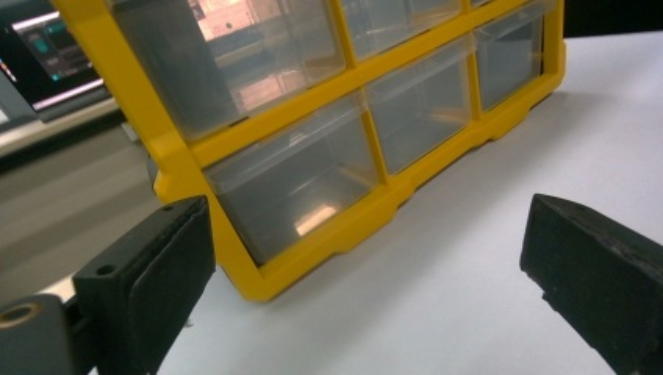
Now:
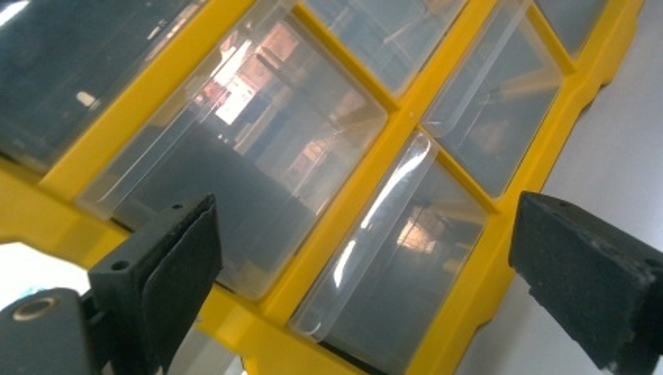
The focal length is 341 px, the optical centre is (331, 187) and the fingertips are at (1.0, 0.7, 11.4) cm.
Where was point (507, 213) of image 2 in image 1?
[391, 186]
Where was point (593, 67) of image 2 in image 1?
[489, 123]
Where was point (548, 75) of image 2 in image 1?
[463, 115]
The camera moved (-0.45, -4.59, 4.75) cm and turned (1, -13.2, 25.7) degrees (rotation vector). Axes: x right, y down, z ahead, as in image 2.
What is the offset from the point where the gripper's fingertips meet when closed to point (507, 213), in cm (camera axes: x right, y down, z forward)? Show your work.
In image 1: (391, 186)
Lens distortion: small
With the camera's turn undone = (391, 186) rotated by (-1, 13.2, -25.7) degrees = (468, 146)
Parallax in y = 146 − 213 = -67 px
Pixels from centre = 146 − 187 = -41 px
Depth = (focal length × move down − pixels from centre × move ahead) / parallax = (341 × (-4.59) − (-41) × 4.75) / (-67) = (-1565.19 − (-194.75)) / (-67) = -1370.44 / (-67) = 20.5 cm
Right of the camera = (x − centre x) × depth / focal length = (507 − 331) × 20.5 / 341 = 10.6 cm
Down from the camera = (y − centre y) × depth / focal length = (213 − 187) × 20.5 / 341 = 1.6 cm
Offset = (right, down, depth) − fingertips = (10.6, 1.6, 20.5) − (1.0, 0.7, 11.4) = (9.6, 0.9, 9.1) cm
If I closed now, would that point be between the fingertips? no
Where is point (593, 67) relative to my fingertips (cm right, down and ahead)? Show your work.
In image 1: (489, 123)
Lens distortion: small
With the camera's turn undone = (489, 123) rotated by (-1, 13.2, -25.7) degrees = (543, 32)
Parallax in x = 543 − 593 = -50 px
Pixels from centre = 543 − 331 = 212 px
Depth = (focal length × move right − pixels from centre × move ahead) / parallax = (341 × (-0.45) − 212 × 4.75) / (-50) = (-153.45 − 1007) / (-50) = -1160.45 / (-50) = 23.2 cm
Right of the camera ≈ 18.0 cm
Down from the camera ≈ -8.3 cm
Offset = (right, down, depth) − fingertips = (18.0, -8.3, 23.2) − (1.0, 0.7, 11.4) = (17.0, -9.0, 11.8) cm
If I closed now, would that point be between the fingertips? no
